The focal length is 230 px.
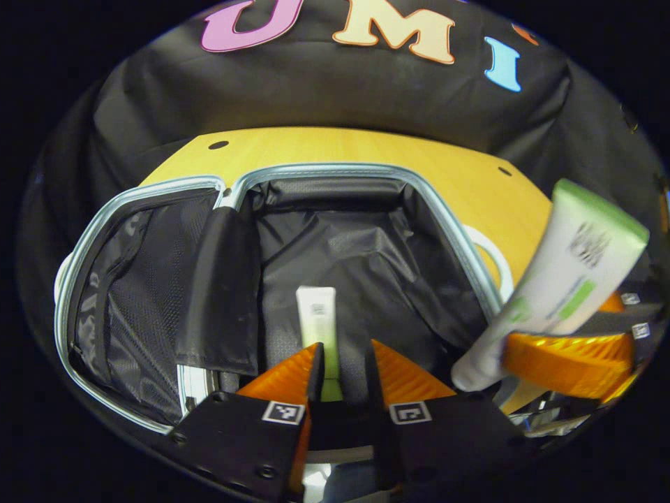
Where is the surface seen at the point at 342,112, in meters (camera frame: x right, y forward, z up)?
(0.016, 0.524, 0.449)

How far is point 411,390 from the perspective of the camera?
0.07 metres

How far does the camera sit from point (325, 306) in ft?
0.63

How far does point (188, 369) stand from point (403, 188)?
30.2cm

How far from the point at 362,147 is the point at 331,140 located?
81 mm

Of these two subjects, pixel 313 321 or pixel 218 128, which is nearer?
pixel 313 321

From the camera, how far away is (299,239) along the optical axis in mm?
248

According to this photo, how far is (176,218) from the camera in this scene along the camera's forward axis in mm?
222

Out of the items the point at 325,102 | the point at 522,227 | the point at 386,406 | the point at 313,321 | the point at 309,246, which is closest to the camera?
the point at 386,406

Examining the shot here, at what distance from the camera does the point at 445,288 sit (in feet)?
0.64

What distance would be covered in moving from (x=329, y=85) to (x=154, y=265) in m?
0.61

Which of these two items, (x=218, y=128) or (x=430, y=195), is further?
(x=218, y=128)

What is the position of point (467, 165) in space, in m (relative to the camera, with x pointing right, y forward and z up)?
(0.374, 0.514, 0.283)

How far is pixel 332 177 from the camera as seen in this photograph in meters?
0.26

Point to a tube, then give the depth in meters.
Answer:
(317,314), 0.187 meters

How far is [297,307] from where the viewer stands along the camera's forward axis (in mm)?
195

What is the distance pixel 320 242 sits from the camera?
249 millimetres

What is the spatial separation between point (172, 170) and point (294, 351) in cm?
47.6
